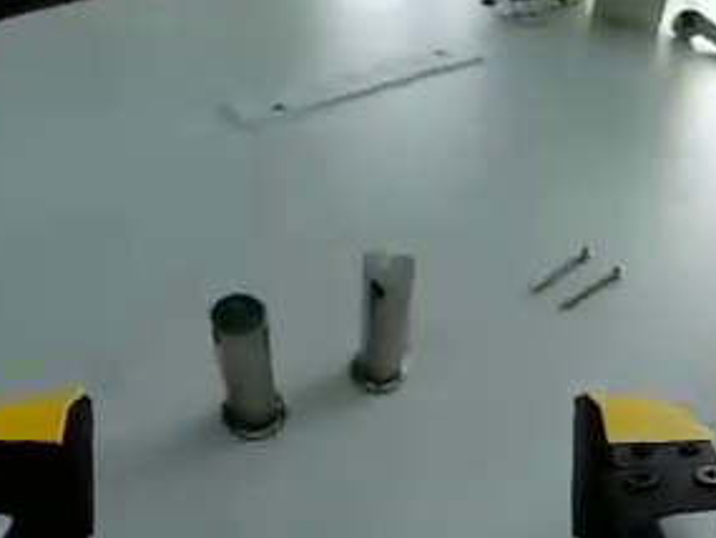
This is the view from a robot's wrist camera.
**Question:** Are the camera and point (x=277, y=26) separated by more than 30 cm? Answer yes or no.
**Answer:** Yes

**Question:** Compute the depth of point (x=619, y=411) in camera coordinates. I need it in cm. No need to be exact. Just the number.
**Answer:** 10

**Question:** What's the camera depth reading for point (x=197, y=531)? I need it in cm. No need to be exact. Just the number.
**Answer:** 17

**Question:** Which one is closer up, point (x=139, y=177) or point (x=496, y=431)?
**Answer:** point (x=496, y=431)

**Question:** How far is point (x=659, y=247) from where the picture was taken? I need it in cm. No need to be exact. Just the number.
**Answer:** 31

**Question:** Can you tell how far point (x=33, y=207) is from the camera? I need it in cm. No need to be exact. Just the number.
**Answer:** 31

